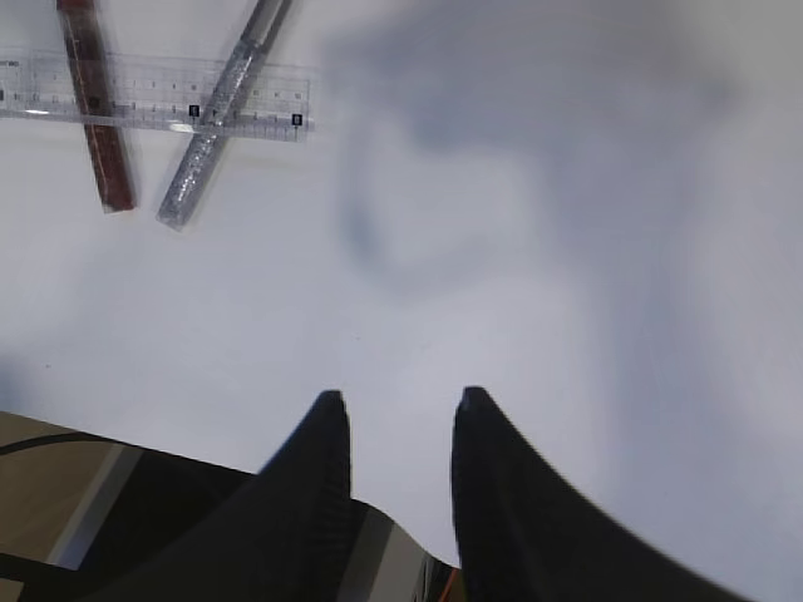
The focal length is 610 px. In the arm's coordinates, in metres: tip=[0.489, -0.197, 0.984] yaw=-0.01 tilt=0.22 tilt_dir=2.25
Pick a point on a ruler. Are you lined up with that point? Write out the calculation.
Ruler: pixel (163, 94)
Spot straight below the gripper: (446, 233)
Gap right in the image ≈ -0.140 m
Gap up in the image ≈ 0.066 m
Image right, in the arm's axes = (cos(yaw), sin(yaw)) = (cos(-0.01), sin(-0.01)) = (1.000, -0.010)
Image up, in the arm's axes = (-sin(yaw), cos(yaw)) = (0.010, 1.000)
Move = gap right * image right + gap up * image up = -0.140 * (1.000, -0.010) + 0.066 * (0.010, 1.000) = (-0.139, 0.067) m
Target = tip + move = (0.489, -0.197) + (-0.139, 0.067) = (0.350, -0.130) m
Distance to move = sqrt((-0.139)^2 + 0.067^2) = 0.154 m
Lined up (within 0.02 m)? 0.154 >= 0.02, so no
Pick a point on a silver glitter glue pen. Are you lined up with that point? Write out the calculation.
Silver glitter glue pen: pixel (239, 75)
Spot straight below the gripper: (446, 233)
Gap right in the image ≈ -0.099 m
Gap up in the image ≈ 0.074 m
Image right, in the arm's axes = (cos(yaw), sin(yaw)) = (cos(-0.01), sin(-0.01)) = (1.000, -0.010)
Image up, in the arm's axes = (-sin(yaw), cos(yaw)) = (0.010, 1.000)
Move = gap right * image right + gap up * image up = -0.099 * (1.000, -0.010) + 0.074 * (0.010, 1.000) = (-0.098, 0.075) m
Target = tip + move = (0.489, -0.197) + (-0.098, 0.075) = (0.391, -0.122) m
Distance to move = sqrt((-0.098)^2 + 0.075^2) = 0.123 m
Lined up (within 0.02 m)? 0.123 >= 0.02, so no
